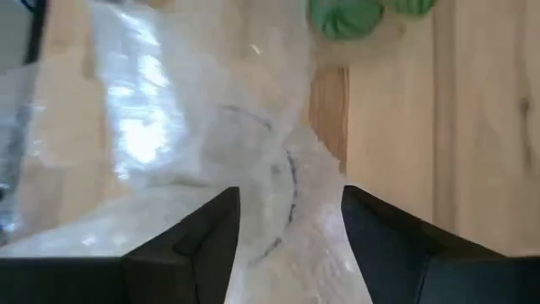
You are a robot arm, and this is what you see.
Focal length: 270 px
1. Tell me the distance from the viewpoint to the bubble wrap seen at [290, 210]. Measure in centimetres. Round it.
23
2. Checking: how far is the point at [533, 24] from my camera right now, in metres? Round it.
0.22
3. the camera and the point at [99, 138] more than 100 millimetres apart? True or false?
True
